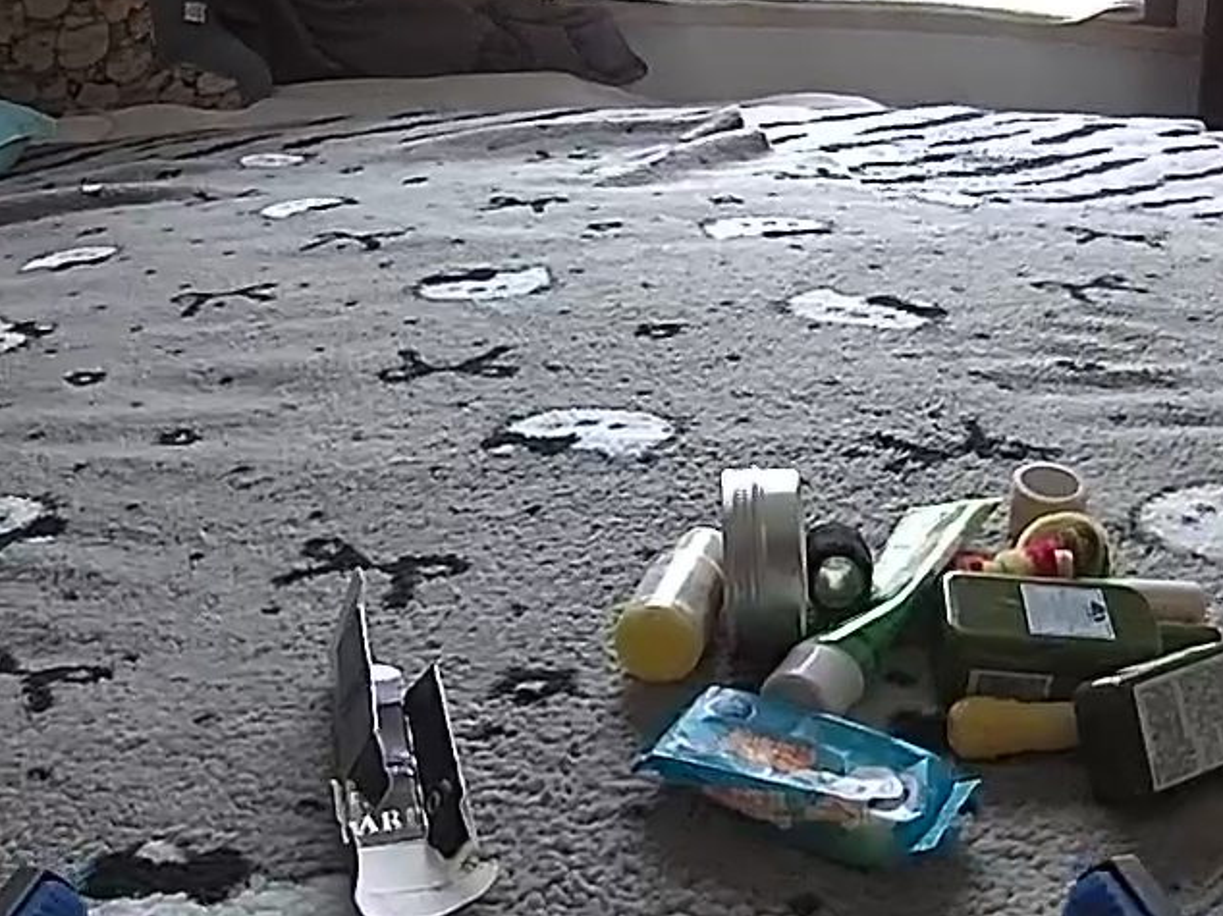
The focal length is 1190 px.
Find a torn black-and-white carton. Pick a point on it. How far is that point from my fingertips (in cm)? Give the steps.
Where the fingertips would meet: at (585, 849), depth: about 13.1 cm
Torn black-and-white carton: at (402, 780), depth: about 37.0 cm
Ahead = object depth - fingertip depth = 37.0 - 13.1 = 23.9 cm
Right of the fingertips: about -5.9 cm
Down from the fingertips: about 4.2 cm
Straight-line distance = sqrt(ahead^2 + right^2 + down^2) = sqrt(23.9^2 + (-5.9)^2 + 4.2^2) = 25.0 cm
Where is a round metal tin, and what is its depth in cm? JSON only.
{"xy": [764, 554], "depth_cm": 40.0}
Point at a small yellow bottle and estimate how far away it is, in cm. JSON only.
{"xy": [668, 612], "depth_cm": 40.9}
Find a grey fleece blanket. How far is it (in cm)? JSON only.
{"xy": [195, 458], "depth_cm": 59.9}
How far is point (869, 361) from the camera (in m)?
0.661
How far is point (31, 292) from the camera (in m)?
0.864
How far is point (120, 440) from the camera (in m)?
0.630
